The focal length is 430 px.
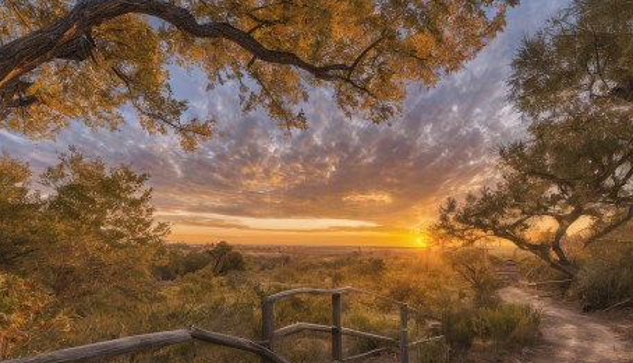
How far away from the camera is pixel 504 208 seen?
17.7 meters

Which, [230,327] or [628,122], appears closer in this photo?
[230,327]

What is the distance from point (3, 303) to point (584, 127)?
11969 mm

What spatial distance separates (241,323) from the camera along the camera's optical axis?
745 cm

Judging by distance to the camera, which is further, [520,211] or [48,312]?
[520,211]

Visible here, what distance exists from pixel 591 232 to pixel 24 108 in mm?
21121

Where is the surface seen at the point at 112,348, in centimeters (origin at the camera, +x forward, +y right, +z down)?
(243, -114, 93)

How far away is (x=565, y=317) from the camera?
12.2 m

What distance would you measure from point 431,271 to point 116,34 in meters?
22.1

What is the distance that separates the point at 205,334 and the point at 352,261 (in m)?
32.0

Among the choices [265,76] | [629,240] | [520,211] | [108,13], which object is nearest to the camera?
[108,13]

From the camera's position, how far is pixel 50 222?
958 centimetres

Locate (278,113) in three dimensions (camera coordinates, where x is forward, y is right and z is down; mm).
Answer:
(8499, -735, -1322)

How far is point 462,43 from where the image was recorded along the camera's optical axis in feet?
23.2

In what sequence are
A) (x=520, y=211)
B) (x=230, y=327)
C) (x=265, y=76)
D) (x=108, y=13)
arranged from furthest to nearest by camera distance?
1. (x=520, y=211)
2. (x=265, y=76)
3. (x=230, y=327)
4. (x=108, y=13)

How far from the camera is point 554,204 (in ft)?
54.0

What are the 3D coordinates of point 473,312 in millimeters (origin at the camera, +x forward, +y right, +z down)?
(9399, 3548, 2942)

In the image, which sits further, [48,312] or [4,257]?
[4,257]

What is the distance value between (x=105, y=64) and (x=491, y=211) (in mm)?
15629

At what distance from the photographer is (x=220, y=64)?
820 centimetres

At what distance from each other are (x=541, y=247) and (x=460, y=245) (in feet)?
11.4

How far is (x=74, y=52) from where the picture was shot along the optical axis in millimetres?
6248

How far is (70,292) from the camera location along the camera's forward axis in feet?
33.1
